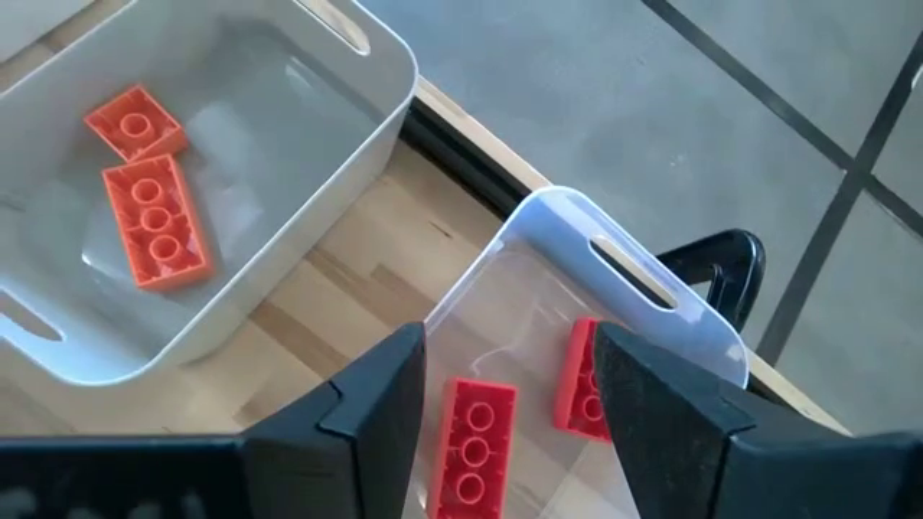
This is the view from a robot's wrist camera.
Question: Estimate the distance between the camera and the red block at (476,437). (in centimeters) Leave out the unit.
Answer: 23.9

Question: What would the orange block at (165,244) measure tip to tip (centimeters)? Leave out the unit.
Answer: 6.7

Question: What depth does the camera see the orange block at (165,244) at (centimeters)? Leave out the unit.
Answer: 23.4

